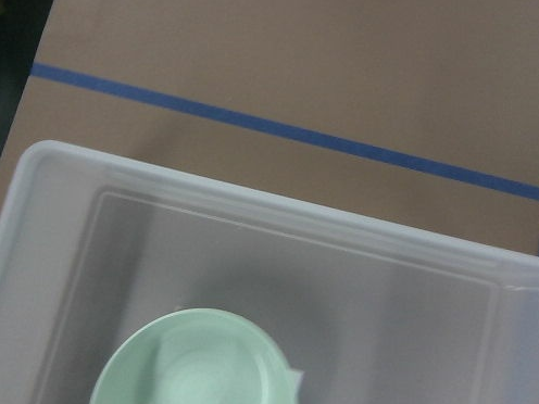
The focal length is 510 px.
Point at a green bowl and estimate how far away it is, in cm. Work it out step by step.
Pixel: (201, 361)
Edge pixels: (109, 361), (286, 361)
Size in pixels = 286 − 109 = 177 px
Real size ≈ 10.7 cm
Depth = focal length × real size ÷ size in pixels = 510 × 10.7 ÷ 177 = 30.8 cm
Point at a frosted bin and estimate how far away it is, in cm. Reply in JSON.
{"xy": [399, 319], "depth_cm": 35.5}
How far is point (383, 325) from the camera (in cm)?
35.4
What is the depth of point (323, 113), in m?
0.374
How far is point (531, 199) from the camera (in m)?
0.376
